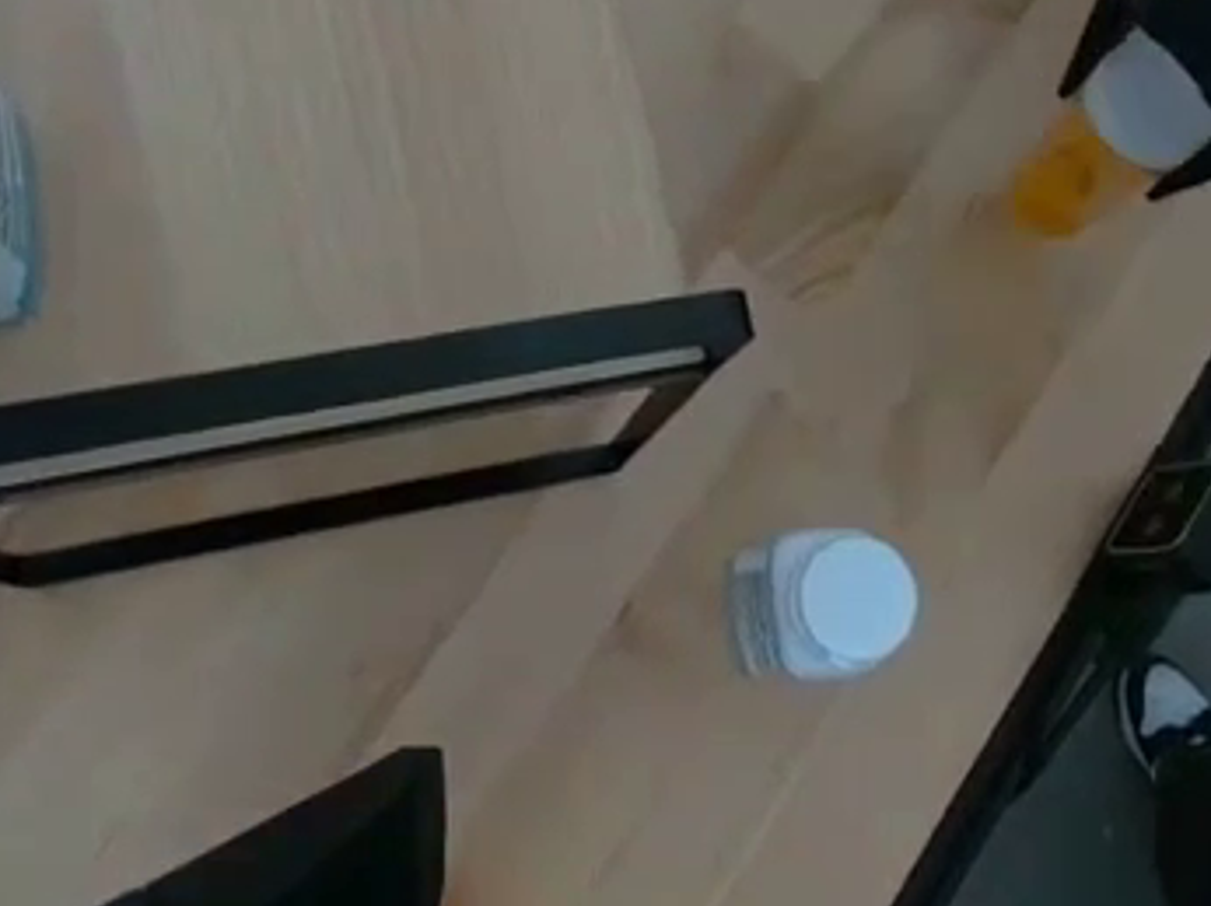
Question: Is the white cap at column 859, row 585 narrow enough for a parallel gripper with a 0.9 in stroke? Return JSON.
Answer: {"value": false}

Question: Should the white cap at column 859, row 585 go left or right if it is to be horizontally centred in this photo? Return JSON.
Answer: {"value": "left"}

